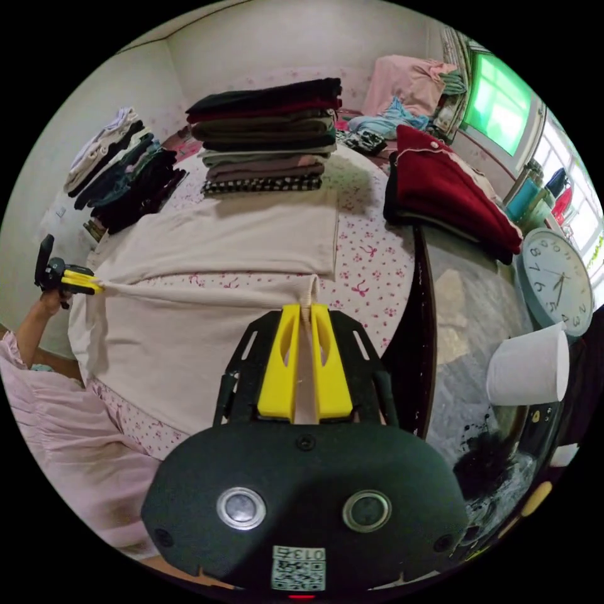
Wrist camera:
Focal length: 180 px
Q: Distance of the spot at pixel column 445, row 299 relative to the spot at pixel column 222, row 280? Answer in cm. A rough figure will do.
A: 41 cm
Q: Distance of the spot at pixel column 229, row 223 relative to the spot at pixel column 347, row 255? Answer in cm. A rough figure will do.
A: 29 cm
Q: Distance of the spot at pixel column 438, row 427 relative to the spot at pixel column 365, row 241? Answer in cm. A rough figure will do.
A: 36 cm
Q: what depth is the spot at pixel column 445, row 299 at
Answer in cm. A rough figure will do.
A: 24 cm
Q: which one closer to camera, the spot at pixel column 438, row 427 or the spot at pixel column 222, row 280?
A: The spot at pixel column 438, row 427
